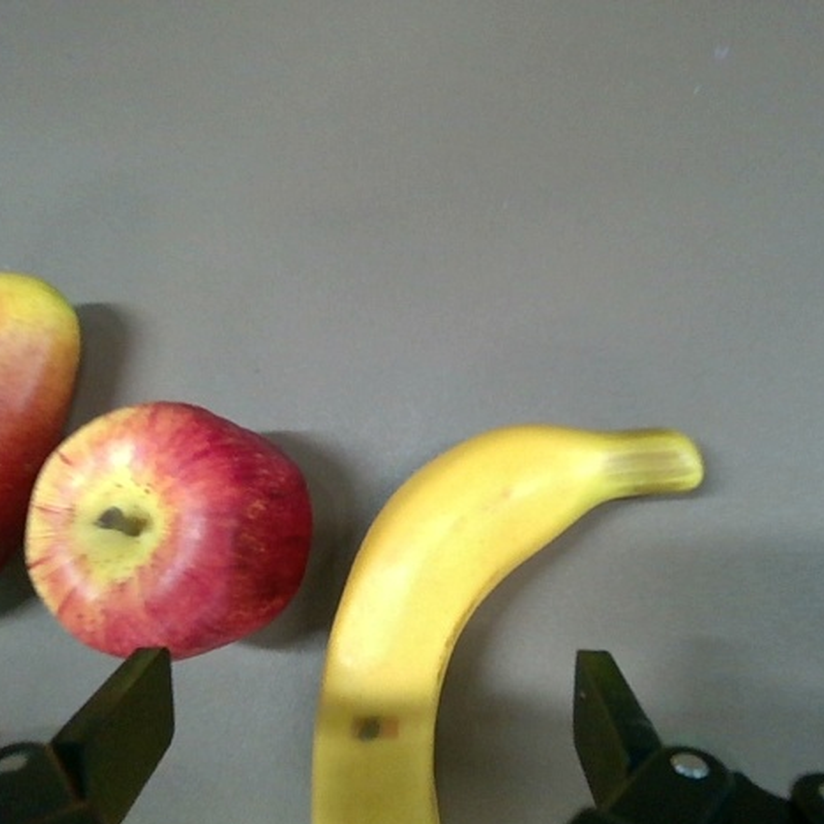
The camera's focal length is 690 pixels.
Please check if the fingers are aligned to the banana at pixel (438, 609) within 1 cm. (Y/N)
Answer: N
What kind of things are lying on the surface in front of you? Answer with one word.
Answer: Fruit
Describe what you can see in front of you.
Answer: A yellow banana curves up from the bottom of the view on a plain grey surface, with a red and yellow apple to its left. Another red and yellow fruit, possibly a mango, is partly visible at the left edge. The two dark jaws of my gripper show at the bottom corners.
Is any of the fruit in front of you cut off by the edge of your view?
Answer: Yes, some of it is.
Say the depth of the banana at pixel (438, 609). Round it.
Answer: around 18 cm
